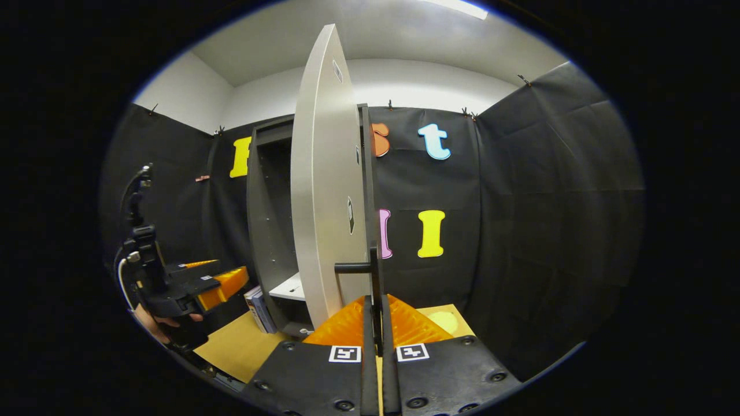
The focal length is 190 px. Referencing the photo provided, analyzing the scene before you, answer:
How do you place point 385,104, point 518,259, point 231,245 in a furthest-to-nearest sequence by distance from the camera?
point 385,104, point 231,245, point 518,259

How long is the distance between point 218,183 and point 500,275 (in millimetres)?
1646

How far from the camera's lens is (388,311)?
0.330ft

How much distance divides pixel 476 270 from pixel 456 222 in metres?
0.343

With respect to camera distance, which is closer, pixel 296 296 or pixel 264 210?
pixel 296 296

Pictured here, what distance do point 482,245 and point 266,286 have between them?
999 mm

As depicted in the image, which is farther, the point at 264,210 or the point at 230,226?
the point at 230,226

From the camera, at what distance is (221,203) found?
2.733 ft

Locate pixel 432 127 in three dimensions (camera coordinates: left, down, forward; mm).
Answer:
(-346, -544, 905)

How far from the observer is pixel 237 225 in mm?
865

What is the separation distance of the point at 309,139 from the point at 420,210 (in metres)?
0.856

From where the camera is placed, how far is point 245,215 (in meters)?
0.877

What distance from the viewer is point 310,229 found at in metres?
0.092

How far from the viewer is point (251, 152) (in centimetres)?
42.1

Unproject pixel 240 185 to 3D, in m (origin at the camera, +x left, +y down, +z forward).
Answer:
(0.759, -0.178, 0.871)

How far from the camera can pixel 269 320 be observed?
0.483 meters

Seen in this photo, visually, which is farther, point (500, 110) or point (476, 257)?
point (476, 257)

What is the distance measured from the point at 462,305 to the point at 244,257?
1.337 m

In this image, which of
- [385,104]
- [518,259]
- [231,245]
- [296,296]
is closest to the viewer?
[296,296]

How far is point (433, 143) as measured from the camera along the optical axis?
898mm

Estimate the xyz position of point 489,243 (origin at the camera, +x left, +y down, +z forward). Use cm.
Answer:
(-61.3, 18.4, 80.6)

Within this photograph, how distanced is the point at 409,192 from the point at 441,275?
0.533 metres

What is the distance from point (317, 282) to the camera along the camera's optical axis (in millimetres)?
93
